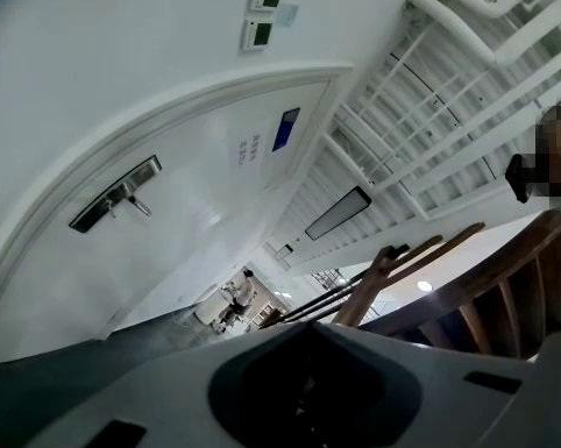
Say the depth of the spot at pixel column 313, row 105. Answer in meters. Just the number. 0.895
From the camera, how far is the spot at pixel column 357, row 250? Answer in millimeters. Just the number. 2210
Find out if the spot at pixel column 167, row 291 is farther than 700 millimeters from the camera yes
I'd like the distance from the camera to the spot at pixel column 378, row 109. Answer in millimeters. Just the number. 1099
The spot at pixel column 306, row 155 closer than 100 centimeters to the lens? no
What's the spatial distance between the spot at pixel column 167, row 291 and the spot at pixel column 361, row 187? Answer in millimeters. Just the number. 2012
